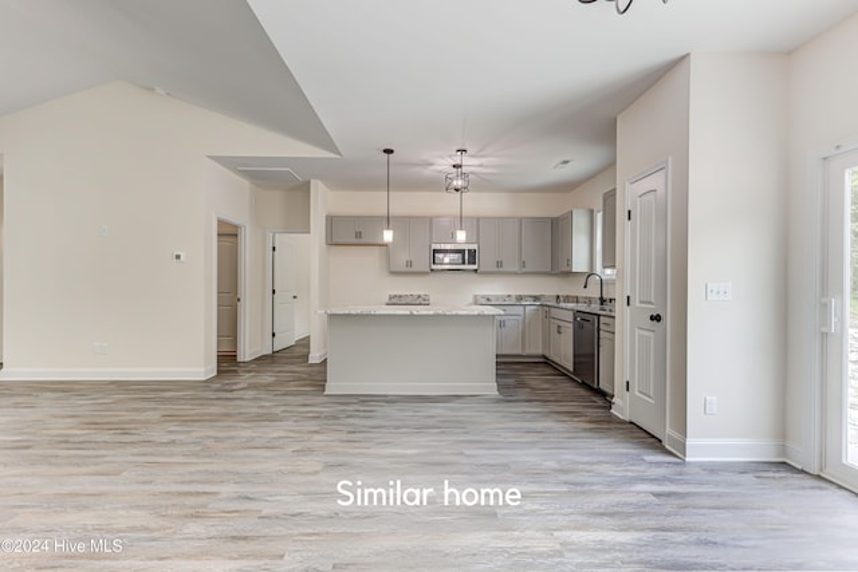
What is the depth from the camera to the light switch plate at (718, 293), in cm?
289.1
